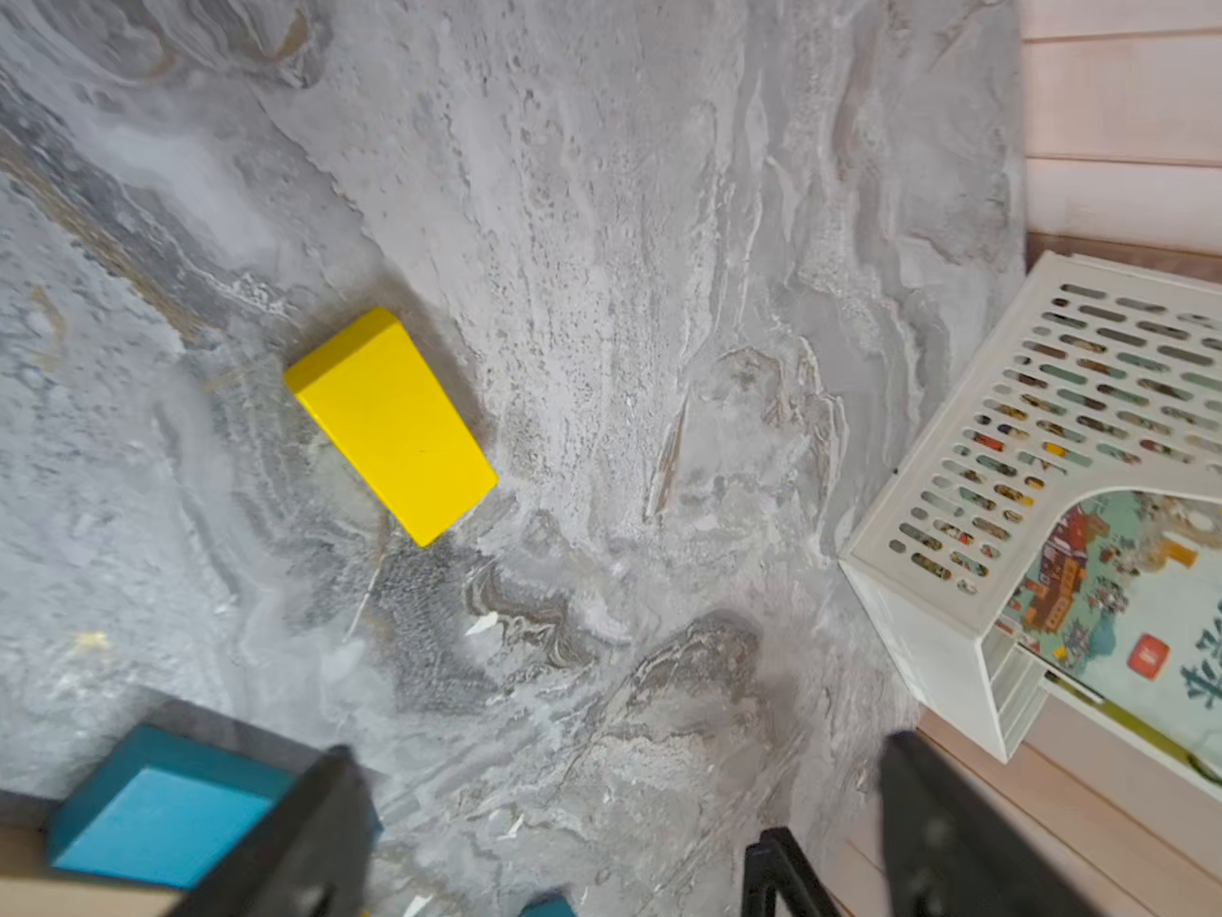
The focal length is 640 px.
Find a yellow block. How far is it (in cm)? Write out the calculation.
Position in the image: (368, 388)
Endpoints: (331, 339), (467, 511)
Size in the image = √((467 - 331)² + (511 - 339)²) = 219 px
True size ≈ 6.1 cm
Depth = focal length × true size / size in the image = 640 × 6.1 / 219 = 17.8 cm
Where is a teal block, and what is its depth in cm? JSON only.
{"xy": [172, 801], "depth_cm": 16.9}
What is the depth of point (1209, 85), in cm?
32.0
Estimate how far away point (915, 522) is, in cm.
39.0
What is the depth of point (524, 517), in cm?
23.0
